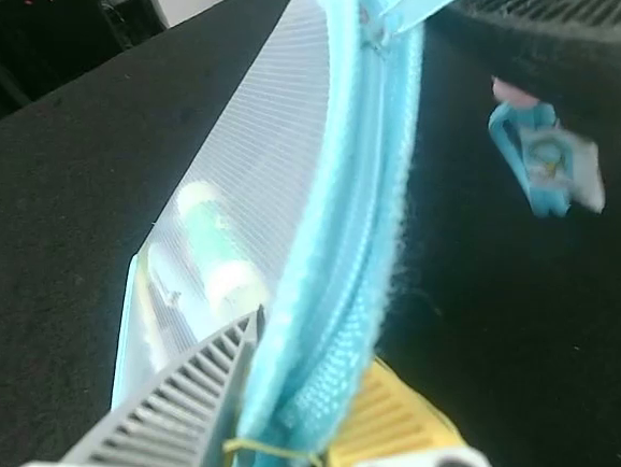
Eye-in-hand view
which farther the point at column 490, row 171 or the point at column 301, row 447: the point at column 490, row 171
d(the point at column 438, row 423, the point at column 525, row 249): 18 centimeters
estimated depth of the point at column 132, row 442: 8 centimeters
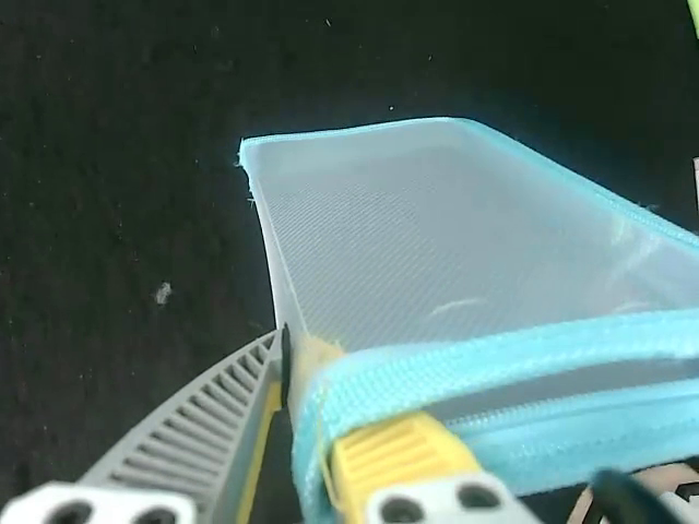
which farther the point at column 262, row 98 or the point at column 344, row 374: the point at column 262, row 98
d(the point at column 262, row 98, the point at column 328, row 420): 23 centimeters
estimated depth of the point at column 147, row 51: 28 centimeters
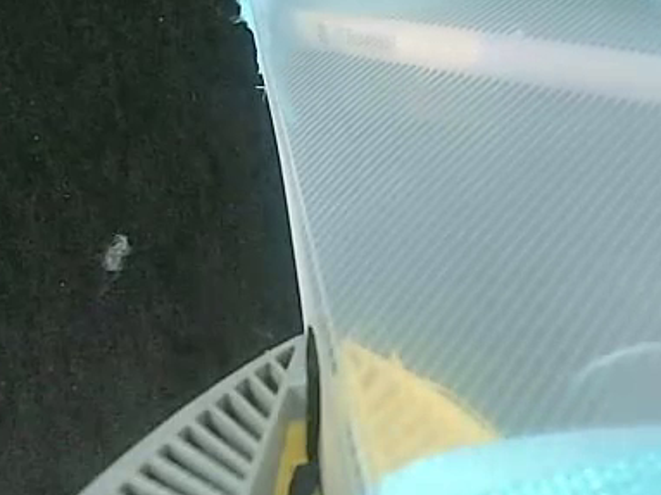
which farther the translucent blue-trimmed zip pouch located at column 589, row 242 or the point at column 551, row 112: the point at column 551, row 112
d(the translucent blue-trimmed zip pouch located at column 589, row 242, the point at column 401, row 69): 7 centimeters
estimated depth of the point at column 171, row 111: 25 centimeters
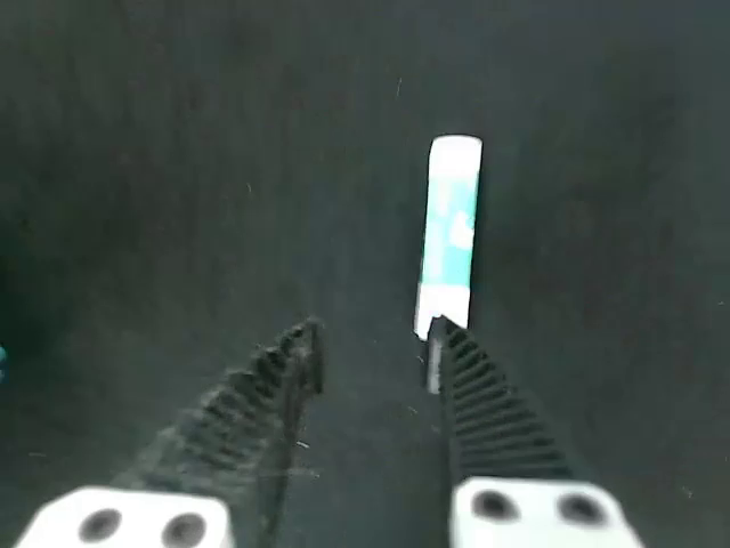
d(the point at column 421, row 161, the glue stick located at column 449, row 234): 4 centimeters
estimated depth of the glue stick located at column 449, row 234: 20 centimeters
